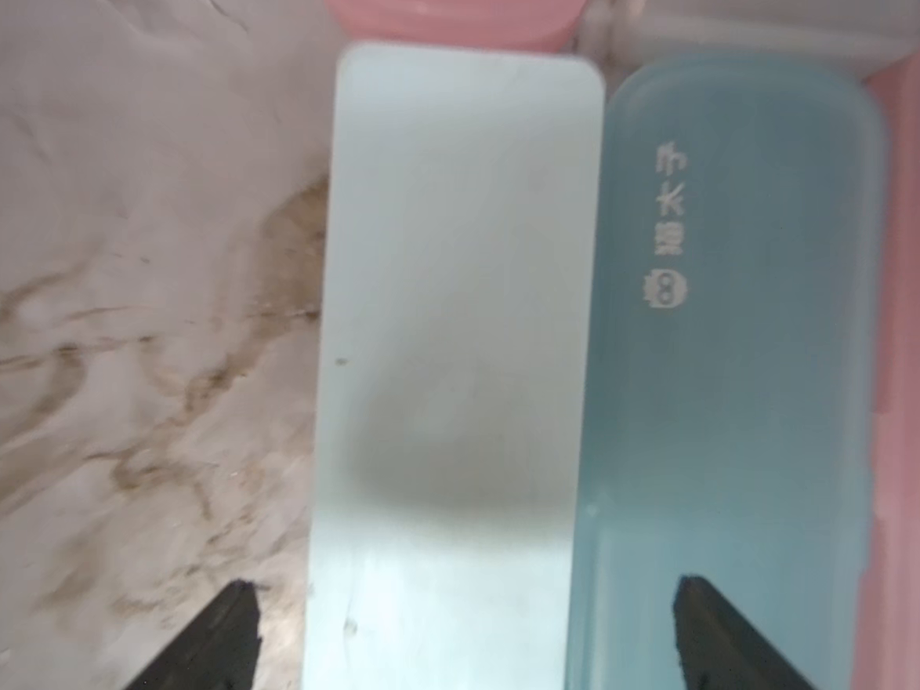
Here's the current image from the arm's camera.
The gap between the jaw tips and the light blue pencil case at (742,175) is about 0.113m.
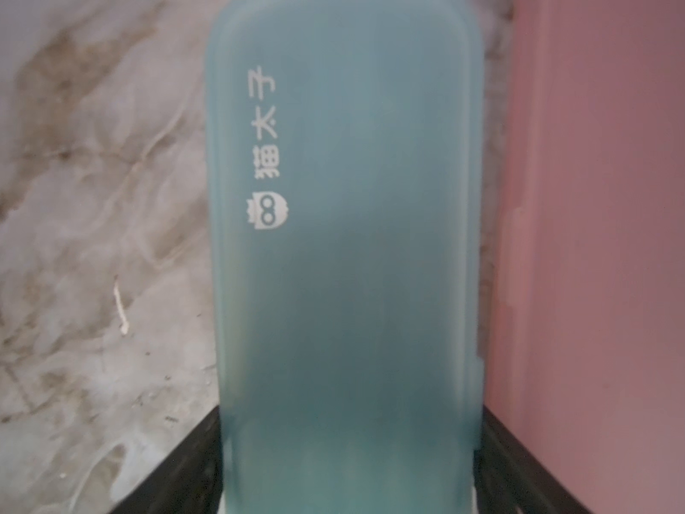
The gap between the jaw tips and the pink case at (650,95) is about 0.133m.
